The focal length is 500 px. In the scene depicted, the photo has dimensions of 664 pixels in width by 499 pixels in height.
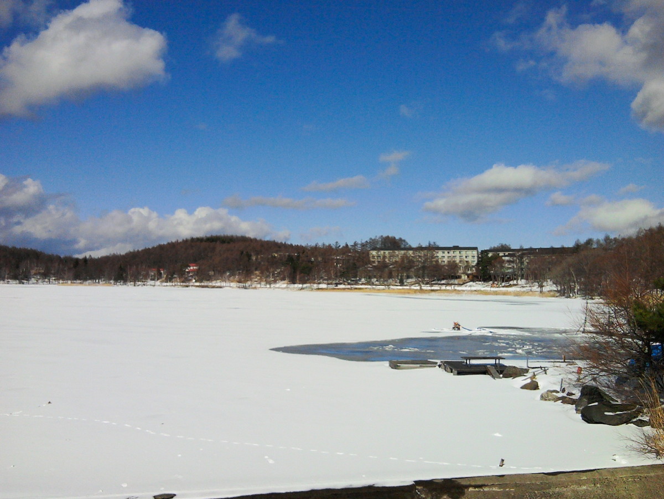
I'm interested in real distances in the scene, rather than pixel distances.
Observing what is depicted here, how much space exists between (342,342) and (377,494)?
48.5 ft

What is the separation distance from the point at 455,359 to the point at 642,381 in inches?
309

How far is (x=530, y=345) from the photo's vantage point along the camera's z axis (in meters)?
20.0

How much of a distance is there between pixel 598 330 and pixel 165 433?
8.02 meters

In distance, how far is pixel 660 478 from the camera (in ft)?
19.6

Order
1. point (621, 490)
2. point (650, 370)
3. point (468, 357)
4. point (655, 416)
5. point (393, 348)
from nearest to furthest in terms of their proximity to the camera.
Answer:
point (621, 490)
point (655, 416)
point (650, 370)
point (468, 357)
point (393, 348)

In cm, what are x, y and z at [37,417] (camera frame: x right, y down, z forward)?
(-493, 282, 845)

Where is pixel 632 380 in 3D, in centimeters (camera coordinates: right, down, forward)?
(544, 236, 912)

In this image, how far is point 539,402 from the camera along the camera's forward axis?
32.6 feet

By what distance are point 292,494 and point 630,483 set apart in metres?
3.96

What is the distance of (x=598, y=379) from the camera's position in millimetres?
10008

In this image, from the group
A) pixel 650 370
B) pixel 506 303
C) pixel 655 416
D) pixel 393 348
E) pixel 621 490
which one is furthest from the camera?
pixel 506 303

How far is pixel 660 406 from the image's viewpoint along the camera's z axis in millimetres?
7402

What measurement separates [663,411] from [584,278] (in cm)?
5909

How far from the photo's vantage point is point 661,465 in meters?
6.17

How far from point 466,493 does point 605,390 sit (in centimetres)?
533

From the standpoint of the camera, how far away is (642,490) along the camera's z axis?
588 cm

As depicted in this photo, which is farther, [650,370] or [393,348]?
[393,348]

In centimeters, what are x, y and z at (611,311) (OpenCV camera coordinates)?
(551, 122, 993)

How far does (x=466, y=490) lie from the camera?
18.6 feet

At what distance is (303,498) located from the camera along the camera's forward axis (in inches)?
211

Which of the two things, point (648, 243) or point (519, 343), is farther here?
point (648, 243)

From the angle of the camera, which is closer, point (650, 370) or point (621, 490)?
point (621, 490)
